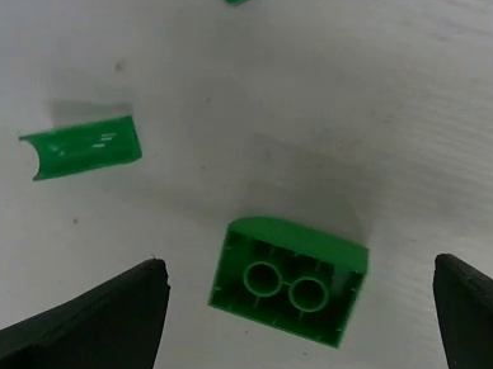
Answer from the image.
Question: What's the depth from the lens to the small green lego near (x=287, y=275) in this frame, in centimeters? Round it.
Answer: 17 cm.

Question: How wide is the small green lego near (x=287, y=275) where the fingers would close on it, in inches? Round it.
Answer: 2 in.

